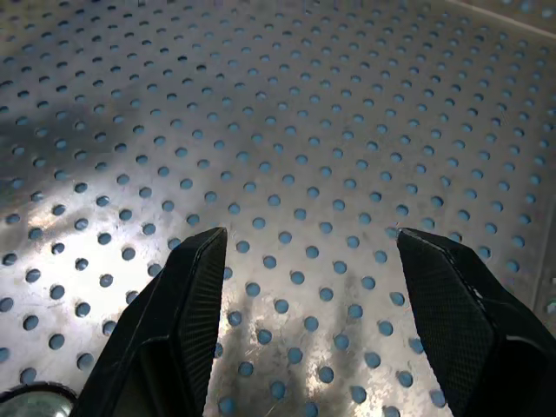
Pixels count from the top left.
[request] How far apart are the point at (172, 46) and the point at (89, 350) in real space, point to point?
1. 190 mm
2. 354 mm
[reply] 1.
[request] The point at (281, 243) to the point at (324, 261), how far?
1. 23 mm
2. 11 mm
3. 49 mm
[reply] 1.
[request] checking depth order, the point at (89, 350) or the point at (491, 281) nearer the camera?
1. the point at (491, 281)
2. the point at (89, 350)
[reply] 1.
